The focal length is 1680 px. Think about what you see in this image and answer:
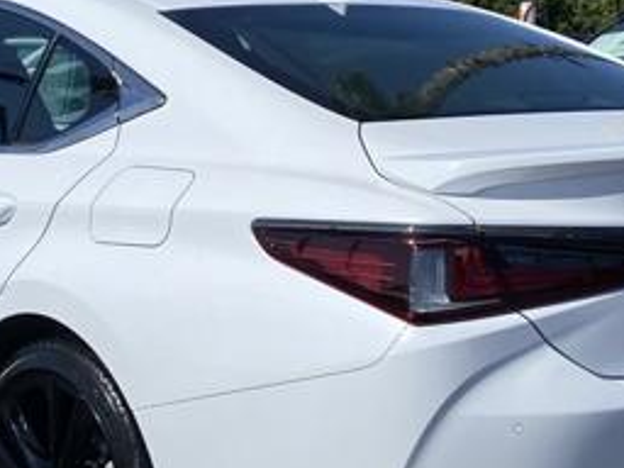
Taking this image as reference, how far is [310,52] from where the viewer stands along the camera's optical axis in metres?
3.78

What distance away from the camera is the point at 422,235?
2.98 meters

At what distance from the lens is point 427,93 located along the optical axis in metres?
3.66

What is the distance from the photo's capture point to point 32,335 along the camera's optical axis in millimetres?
3706

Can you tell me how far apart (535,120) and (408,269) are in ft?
2.24

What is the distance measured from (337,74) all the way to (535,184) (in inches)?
28.4

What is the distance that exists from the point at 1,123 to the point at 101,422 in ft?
2.97

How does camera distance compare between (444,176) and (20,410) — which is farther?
(20,410)

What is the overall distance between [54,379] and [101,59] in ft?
2.44

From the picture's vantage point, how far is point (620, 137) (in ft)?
11.1

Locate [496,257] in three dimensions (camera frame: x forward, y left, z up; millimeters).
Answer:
(2999, -325, -41)

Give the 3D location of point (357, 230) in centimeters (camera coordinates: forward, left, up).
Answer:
(306, -8, 1)

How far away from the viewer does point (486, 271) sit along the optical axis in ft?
9.81

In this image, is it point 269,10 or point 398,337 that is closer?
point 398,337

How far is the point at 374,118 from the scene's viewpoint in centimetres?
342

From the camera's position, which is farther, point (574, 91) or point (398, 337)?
point (574, 91)

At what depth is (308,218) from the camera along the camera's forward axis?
3.13 metres

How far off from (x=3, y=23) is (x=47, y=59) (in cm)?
25

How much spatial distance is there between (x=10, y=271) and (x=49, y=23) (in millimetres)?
663

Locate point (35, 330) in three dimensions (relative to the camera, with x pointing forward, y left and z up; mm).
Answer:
(3686, 609, -212)

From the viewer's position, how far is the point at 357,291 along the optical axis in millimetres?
3034
